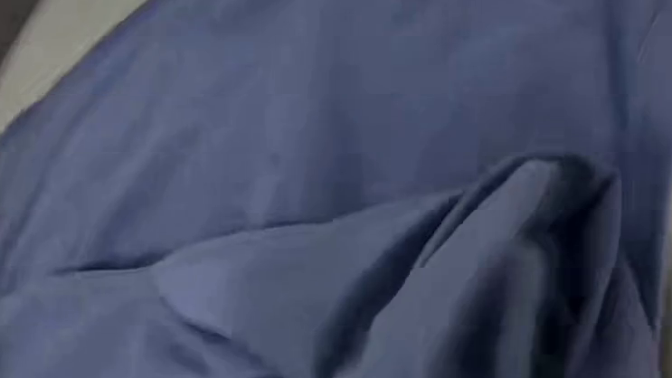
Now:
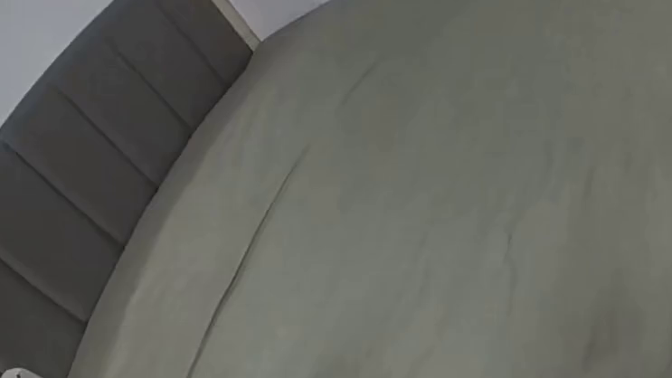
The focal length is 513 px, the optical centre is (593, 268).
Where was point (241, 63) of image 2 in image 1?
out of view
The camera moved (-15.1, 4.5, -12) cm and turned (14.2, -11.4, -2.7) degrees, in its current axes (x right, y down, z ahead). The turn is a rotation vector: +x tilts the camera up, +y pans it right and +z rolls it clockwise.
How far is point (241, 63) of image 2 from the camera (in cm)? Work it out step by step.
Same point in image 1: out of view, so can't triangulate
Depth by eye ≈ 100.7 cm
